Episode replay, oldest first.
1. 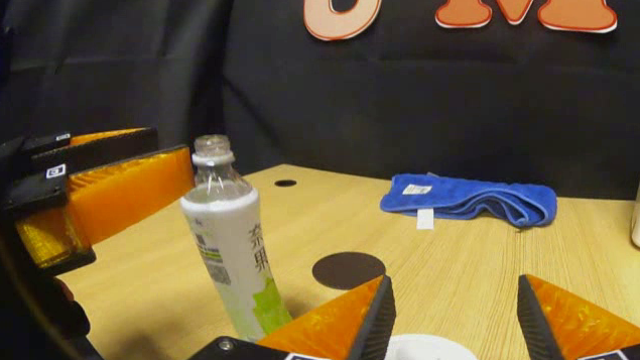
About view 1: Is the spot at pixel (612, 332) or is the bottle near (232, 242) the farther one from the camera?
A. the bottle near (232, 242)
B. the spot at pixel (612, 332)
A. the bottle near (232, 242)
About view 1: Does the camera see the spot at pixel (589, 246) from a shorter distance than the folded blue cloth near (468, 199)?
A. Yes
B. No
A. Yes
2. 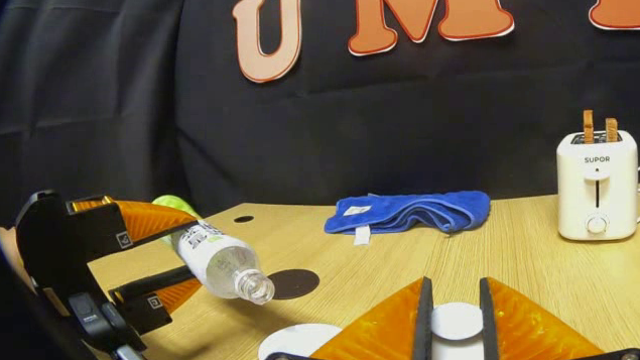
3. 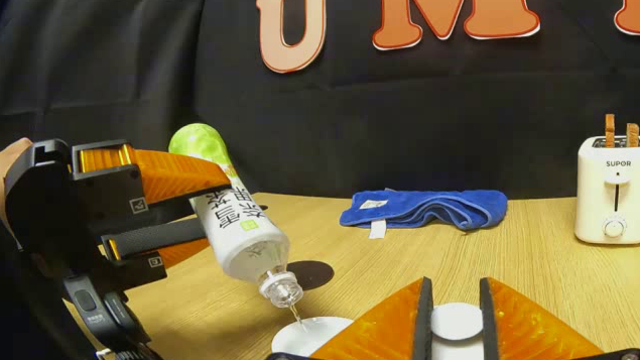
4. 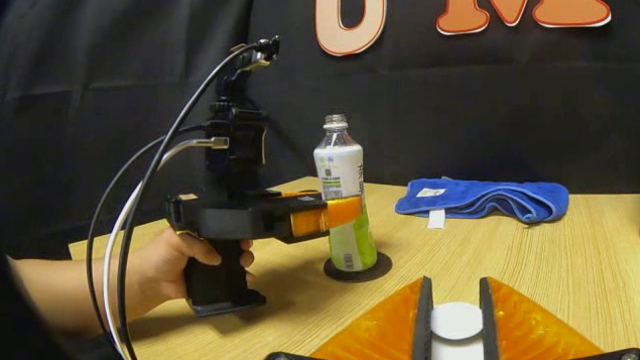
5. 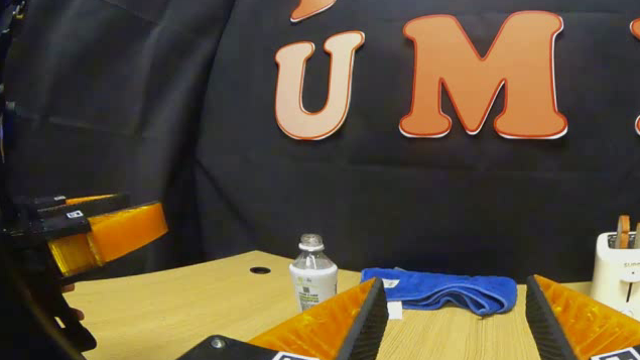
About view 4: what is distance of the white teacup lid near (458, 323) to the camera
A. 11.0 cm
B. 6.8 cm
A. 11.0 cm
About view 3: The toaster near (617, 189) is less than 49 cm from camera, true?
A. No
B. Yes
B. Yes
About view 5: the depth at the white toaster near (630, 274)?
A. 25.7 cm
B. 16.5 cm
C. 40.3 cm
A. 25.7 cm
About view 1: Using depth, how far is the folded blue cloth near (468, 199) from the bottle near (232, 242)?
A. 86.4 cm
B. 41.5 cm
B. 41.5 cm
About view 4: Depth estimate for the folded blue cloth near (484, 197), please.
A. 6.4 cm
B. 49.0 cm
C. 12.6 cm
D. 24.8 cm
B. 49.0 cm
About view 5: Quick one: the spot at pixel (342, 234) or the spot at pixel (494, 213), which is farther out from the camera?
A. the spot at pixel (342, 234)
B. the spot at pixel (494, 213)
A. the spot at pixel (342, 234)
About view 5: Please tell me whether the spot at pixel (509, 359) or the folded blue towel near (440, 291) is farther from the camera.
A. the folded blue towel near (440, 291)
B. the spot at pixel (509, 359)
A. the folded blue towel near (440, 291)
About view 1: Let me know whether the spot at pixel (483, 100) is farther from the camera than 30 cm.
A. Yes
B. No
A. Yes
